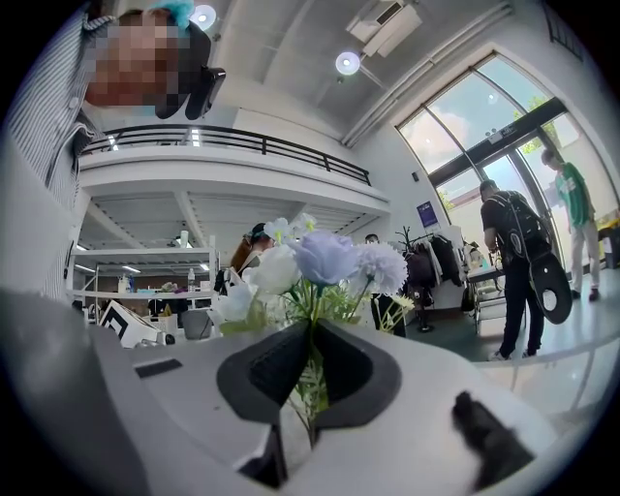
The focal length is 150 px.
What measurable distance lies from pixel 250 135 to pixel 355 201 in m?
2.29

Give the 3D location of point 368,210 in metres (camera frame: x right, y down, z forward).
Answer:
(1.179, -0.759, 2.891)

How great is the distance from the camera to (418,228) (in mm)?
2557

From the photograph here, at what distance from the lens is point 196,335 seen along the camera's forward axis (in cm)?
98.2

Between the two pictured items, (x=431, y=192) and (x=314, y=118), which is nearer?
(x=431, y=192)

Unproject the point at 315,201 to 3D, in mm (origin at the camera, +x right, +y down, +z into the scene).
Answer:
(52, -740, 2285)

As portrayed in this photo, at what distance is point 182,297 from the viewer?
1.05m

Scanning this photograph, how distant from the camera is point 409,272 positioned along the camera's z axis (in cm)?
204.0

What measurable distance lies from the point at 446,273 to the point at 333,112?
16.480 feet

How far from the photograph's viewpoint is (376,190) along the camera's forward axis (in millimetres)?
2902

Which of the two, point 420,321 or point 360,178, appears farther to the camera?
point 360,178

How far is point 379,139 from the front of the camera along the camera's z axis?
10.509ft

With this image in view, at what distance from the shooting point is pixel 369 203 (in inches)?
108.79

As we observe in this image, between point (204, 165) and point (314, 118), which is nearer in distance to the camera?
point (204, 165)

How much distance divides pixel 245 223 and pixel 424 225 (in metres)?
3.74

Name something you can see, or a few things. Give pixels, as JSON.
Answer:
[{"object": "green stems", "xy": [308, 379]}, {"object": "blooms", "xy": [315, 261]}]

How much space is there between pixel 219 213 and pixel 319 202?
1.91 metres

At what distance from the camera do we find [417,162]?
2476 millimetres
